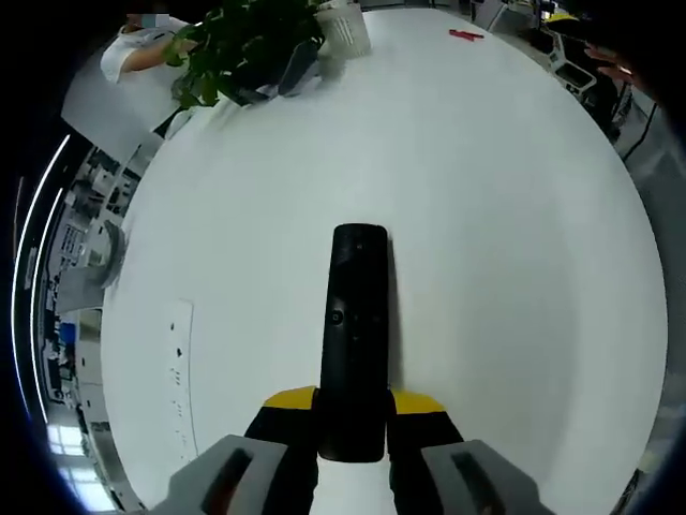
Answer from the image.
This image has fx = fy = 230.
**Give me the depth of the long black remote control. (Unit: cm) Format: JSON**
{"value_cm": 10.5}

**Width across the long black remote control, please. (Unit: cm) Format: JSON**
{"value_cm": 3.4}

